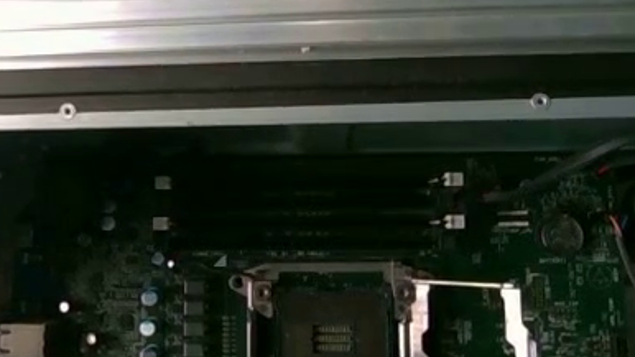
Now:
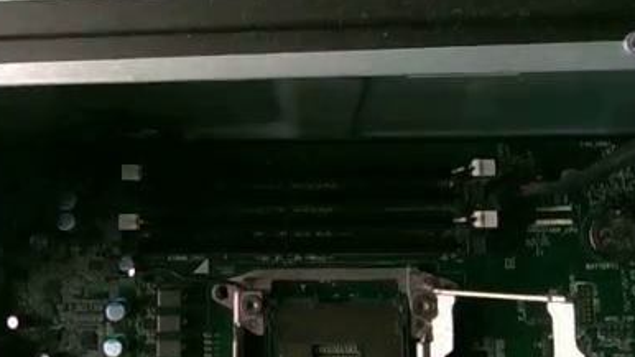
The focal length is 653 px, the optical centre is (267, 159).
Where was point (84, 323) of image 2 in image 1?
[123, 308]
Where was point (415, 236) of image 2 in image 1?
[398, 235]
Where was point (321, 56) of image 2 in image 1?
[319, 109]
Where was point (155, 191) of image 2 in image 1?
[182, 198]
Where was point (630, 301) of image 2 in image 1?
[575, 290]
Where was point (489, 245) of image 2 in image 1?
[458, 243]
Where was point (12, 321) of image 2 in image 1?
[63, 306]
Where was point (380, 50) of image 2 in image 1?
[361, 104]
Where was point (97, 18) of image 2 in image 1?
[160, 81]
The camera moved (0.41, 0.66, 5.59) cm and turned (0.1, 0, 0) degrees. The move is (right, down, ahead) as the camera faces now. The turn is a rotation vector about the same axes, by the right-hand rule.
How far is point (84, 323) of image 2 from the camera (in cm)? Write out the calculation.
In image 1: (123, 308)
Lens distortion: small
Without the rotation = (123, 308) rotated by (-0.1, 0, 0) degrees = (123, 309)
Parallax in x = 123 − 84 = 39 px
Pixels from centre = 123 − 267 = -144 px
Depth = (focal length × move right − pixels from centre × move ahead) ÷ parallax = (653 × 0.41 − (-144) × 5.59) ÷ 39 = (267.73 − (-804.96)) ÷ 39 = 1072.69 ÷ 39 = 27.5 cm
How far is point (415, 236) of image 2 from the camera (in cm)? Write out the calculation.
In image 1: (398, 235)
Lens distortion: small
Without the rotation = (398, 235) rotated by (-0.1, 0, 0) degrees = (398, 236)
Parallax in x = 398 − 415 = -17 px
Pixels from centre = 398 − 267 = 131 px
Depth = (focal length × move right − pixels from centre × move ahead) ÷ parallax = (653 × 0.41 − 131 × 5.59) ÷ (-17) = (267.73 − 732.29) ÷ (-17) = -464.56 ÷ (-17) = 27.3 cm
